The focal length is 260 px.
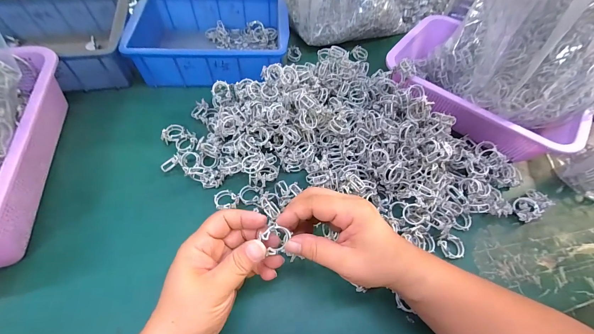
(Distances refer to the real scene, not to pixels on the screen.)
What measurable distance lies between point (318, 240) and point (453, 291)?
12.2 centimetres

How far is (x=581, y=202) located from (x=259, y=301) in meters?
0.44

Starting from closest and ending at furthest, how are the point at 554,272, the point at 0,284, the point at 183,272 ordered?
1. the point at 183,272
2. the point at 0,284
3. the point at 554,272

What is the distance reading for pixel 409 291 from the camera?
0.21 m

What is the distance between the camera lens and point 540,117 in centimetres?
33.1

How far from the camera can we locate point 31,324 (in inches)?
9.96

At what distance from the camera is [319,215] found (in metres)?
0.21

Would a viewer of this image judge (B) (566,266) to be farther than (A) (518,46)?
No

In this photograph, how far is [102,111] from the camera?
1.326ft

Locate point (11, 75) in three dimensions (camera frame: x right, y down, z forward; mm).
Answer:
(-309, -99, 281)

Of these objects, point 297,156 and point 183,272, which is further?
point 297,156

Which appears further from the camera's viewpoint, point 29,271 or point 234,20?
point 234,20

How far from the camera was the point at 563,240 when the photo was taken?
1.047ft

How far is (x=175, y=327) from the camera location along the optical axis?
18.8 centimetres

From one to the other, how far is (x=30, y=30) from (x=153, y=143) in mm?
351

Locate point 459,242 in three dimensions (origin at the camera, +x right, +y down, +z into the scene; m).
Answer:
(0.192, 0.090, 0.307)

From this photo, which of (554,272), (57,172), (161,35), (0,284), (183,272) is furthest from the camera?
(161,35)

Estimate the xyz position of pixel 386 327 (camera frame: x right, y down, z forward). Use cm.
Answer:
(9.3, 16.6, 26.9)

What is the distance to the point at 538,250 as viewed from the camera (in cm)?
31.4

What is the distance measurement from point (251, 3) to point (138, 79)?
0.790ft

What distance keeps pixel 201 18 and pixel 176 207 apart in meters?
0.37

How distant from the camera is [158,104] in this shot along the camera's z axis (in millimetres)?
418

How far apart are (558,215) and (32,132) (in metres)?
0.64
